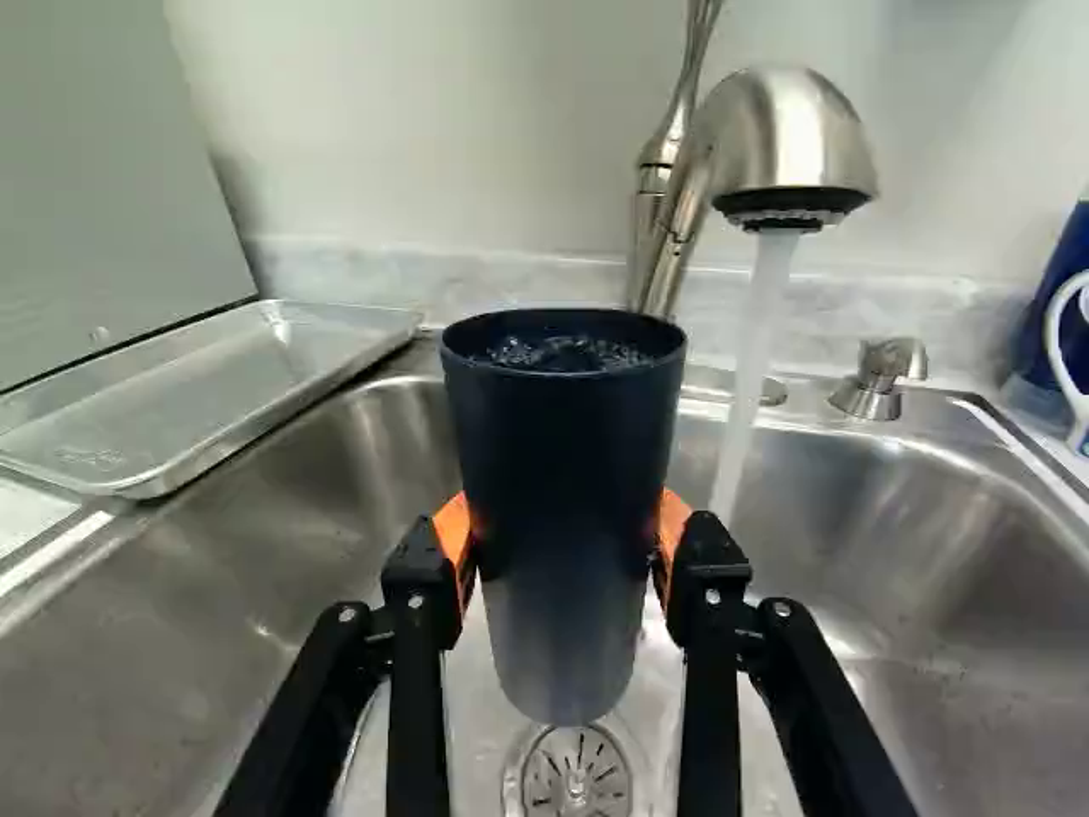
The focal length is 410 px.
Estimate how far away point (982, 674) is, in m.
0.260
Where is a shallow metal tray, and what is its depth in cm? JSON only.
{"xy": [206, 388], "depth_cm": 37.4}
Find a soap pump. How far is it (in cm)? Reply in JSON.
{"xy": [877, 380], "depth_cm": 33.1}
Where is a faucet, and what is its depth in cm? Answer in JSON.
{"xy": [792, 143], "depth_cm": 12.4}
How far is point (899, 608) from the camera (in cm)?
33.1
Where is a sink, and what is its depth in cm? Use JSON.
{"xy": [919, 564], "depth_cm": 32.0}
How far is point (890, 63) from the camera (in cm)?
31.7
